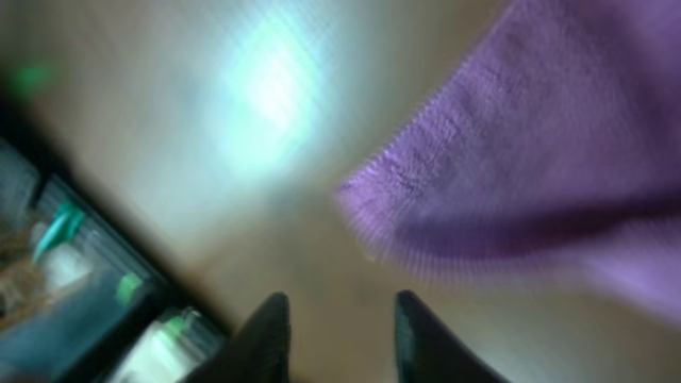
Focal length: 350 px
Who is nearer to the camera, pixel (x=52, y=38) or pixel (x=455, y=126)? pixel (x=455, y=126)
How far off is pixel (x=541, y=97) from whoever took this picture? 7 inches
From the camera's point of view, is pixel (x=371, y=227) or pixel (x=356, y=20) farther away? pixel (x=371, y=227)
